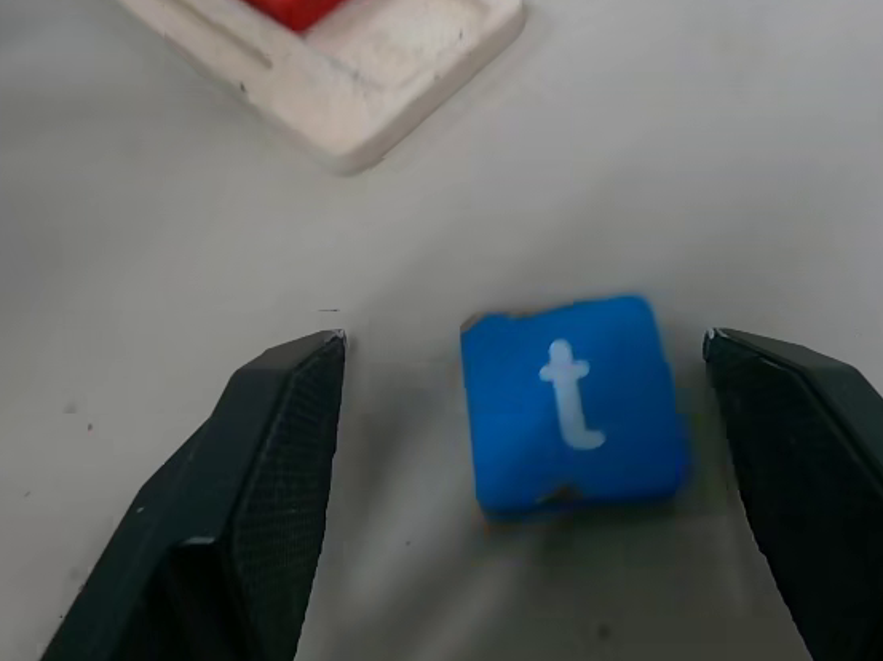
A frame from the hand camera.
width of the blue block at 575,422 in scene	3.1 centimetres
